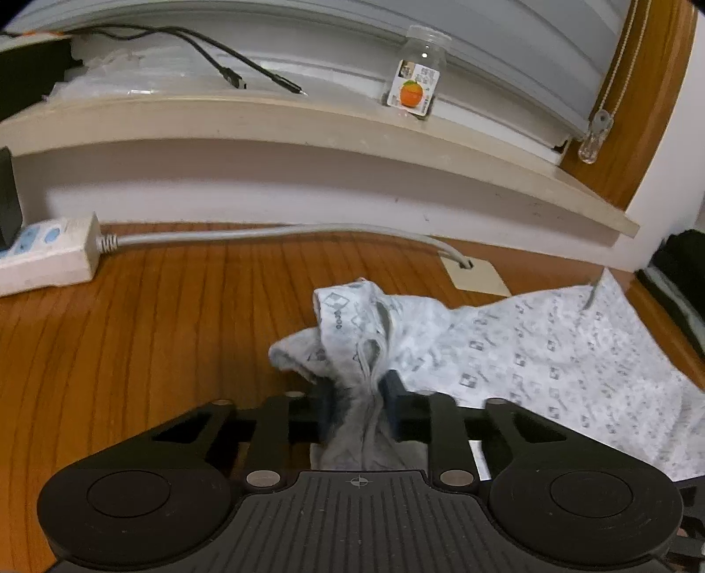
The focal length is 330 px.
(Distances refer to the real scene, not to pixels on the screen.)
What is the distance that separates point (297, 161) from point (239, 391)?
0.178 meters

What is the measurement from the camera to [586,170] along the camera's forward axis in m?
0.400

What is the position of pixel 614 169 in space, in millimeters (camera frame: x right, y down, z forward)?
(387, -190, 355)

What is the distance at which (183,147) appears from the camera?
19.9cm

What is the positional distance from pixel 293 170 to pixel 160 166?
10.8 centimetres

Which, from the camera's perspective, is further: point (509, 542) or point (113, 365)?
point (113, 365)

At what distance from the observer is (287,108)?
0.562 ft

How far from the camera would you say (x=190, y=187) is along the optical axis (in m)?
0.221

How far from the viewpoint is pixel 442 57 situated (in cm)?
22.7

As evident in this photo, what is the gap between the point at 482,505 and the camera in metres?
0.049

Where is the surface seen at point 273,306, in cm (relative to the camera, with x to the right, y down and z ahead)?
(-5.4, 0.7, 20.0)

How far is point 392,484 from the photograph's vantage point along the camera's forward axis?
0.057 meters

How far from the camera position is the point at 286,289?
0.702 feet

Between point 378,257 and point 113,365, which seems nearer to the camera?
point 113,365

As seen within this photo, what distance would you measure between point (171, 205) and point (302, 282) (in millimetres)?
128

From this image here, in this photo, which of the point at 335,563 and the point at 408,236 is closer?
the point at 335,563

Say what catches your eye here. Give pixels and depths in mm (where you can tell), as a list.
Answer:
- wooden table (154, 331): 157 mm
- white patterned cotton garment (551, 353)
